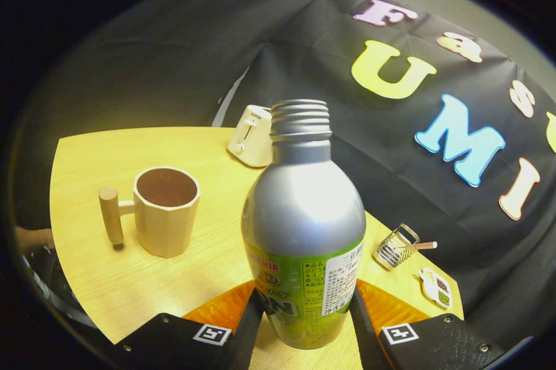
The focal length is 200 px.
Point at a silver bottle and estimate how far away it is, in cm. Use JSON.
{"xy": [303, 218], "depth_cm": 7.6}
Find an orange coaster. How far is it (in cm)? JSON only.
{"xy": [220, 309], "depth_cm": 9.4}
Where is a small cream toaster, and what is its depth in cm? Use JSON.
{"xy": [252, 135], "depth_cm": 50.4}
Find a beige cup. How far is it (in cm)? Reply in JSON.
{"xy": [167, 212], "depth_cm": 18.5}
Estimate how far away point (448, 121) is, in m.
0.55
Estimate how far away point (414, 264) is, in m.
0.52
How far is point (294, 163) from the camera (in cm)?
8.3
